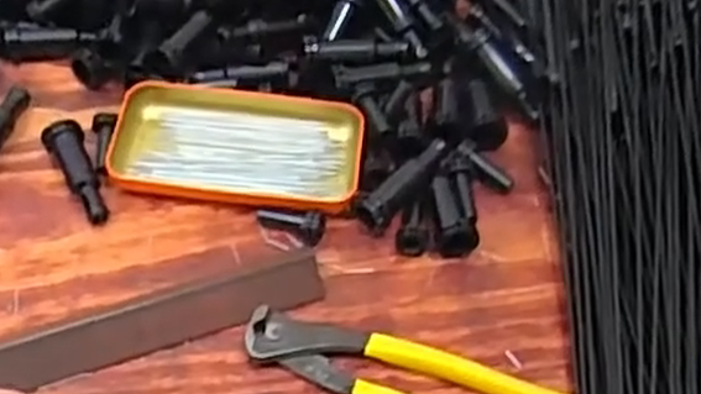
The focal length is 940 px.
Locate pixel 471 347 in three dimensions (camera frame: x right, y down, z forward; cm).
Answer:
(6.3, 7.9, 49.1)

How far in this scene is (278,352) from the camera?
0.477m

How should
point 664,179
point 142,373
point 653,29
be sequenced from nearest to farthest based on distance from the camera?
point 142,373, point 664,179, point 653,29

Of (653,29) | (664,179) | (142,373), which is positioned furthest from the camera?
(653,29)

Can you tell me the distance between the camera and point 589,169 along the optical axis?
538 millimetres

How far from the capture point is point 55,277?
50.3 centimetres

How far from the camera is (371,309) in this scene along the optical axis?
1.669 feet

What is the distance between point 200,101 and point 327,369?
201mm

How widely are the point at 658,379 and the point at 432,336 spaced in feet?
0.370

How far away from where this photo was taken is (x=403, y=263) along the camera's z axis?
52.9cm

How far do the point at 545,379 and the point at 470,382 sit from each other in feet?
0.145

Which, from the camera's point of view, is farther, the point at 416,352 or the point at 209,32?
the point at 209,32

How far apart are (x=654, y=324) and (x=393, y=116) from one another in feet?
0.633

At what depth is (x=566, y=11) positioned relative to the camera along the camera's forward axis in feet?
1.981

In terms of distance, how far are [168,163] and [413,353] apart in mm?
190

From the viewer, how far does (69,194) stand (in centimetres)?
54.0

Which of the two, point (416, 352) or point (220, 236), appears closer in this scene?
point (416, 352)

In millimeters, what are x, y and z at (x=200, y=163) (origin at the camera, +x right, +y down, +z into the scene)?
(-90, -20, 561)

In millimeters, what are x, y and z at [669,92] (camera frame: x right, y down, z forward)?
(185, -61, 560)

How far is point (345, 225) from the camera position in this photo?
544 mm

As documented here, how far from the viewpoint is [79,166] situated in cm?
53.7

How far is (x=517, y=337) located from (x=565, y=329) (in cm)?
2.6

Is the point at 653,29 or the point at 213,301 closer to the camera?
the point at 213,301
